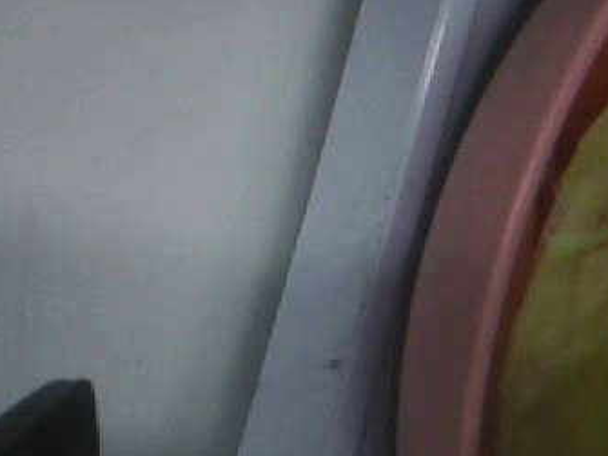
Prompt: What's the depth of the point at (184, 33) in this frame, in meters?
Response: 0.194 m.

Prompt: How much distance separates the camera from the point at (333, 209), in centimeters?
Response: I'd estimate 18.2 cm.

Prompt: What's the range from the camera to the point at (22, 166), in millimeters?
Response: Its depth is about 184 mm.

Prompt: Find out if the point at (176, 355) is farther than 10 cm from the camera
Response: yes

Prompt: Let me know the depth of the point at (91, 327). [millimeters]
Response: It's about 196 mm away.

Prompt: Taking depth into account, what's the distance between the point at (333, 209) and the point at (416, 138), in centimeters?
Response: Straight line: 2.4 cm.

